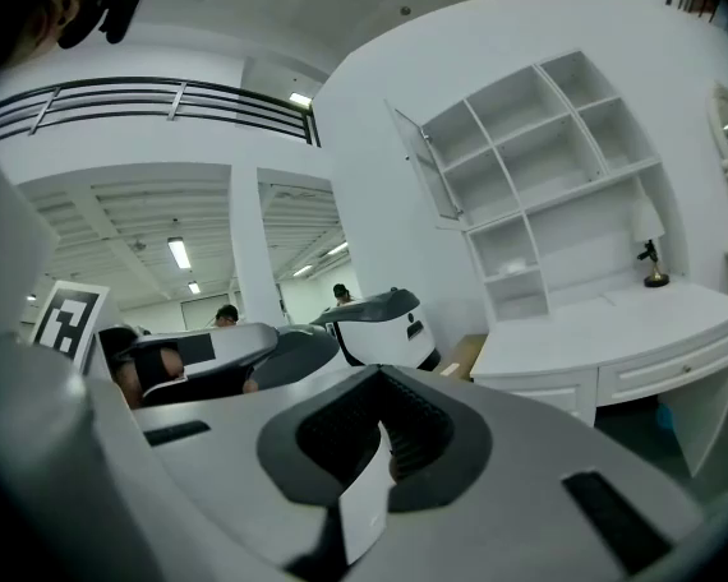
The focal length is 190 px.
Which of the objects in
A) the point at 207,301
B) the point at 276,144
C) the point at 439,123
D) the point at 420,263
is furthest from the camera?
the point at 207,301

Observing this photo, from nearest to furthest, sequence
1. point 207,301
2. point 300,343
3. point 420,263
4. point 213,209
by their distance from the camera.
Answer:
point 300,343 → point 420,263 → point 213,209 → point 207,301

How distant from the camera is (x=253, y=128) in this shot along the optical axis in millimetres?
1671

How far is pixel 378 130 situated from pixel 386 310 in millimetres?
1522

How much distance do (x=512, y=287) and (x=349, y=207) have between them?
1565 millimetres

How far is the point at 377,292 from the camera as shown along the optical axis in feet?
5.784

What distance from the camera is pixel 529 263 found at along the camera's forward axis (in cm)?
82.0

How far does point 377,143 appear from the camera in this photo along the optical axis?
1389mm

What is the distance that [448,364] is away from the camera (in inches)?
34.28

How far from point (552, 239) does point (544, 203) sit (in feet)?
0.911

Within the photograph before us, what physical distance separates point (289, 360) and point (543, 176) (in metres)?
1.388

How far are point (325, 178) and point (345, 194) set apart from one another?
1.253 ft

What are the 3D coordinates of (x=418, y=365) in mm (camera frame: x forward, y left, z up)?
(1019, -296, -420)

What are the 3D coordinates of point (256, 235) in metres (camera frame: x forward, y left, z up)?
(1.355, 0.835, 0.414)

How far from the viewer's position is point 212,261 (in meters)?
3.797

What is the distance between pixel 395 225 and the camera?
146.1 cm

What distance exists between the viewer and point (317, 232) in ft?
13.592

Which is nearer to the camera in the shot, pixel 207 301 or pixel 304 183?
pixel 304 183

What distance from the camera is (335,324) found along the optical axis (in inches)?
41.64

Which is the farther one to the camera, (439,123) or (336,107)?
(336,107)

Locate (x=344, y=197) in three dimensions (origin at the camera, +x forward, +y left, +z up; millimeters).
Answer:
(1830, 212, 952)

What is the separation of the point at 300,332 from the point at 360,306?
462 mm

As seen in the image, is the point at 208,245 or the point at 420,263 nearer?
the point at 420,263
